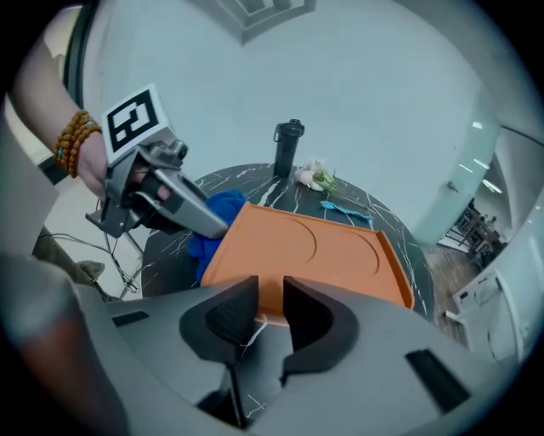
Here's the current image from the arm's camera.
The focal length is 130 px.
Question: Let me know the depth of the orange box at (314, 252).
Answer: 0.152 meters.

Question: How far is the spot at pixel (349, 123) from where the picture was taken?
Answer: 0.812 meters.

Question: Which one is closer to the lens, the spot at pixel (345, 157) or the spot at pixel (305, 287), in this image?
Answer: The spot at pixel (305, 287).

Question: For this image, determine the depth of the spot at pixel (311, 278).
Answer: 0.124 meters.

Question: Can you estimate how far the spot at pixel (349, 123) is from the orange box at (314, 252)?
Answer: 1.176 meters.

